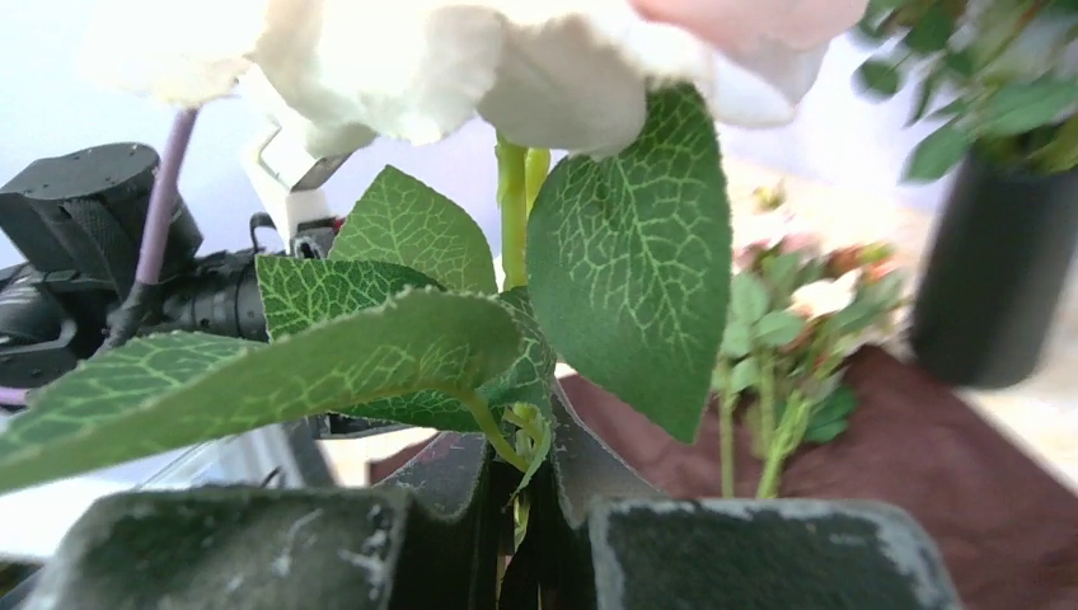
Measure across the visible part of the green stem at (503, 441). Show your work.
Actual size ≈ 1.7 cm
Edges: (464, 391), (525, 470)
Size in pixels = √((525 − 464)² + (470 − 391)²) = 100 px
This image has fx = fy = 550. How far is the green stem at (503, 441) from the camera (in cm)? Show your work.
Depth = focal length × actual size ÷ size in pixels = 550 × 1.7 ÷ 100 = 9.3 cm
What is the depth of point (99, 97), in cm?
54.6
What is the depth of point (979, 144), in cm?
35.2
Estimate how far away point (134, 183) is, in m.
0.25
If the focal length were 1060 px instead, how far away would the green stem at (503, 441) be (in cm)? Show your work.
Depth = focal length × actual size ÷ size in pixels = 1060 × 1.7 ÷ 100 = 18.0 cm
